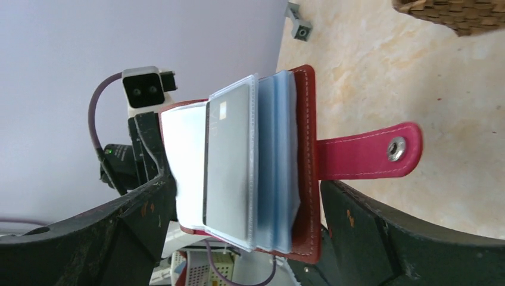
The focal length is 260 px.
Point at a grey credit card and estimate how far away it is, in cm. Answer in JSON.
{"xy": [228, 152], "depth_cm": 14.6}
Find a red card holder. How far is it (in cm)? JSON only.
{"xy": [351, 157], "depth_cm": 11.6}
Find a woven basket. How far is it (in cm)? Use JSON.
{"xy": [474, 17], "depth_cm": 19.1}
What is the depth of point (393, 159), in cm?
10.0
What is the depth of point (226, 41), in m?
0.727
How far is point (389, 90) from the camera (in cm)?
30.9
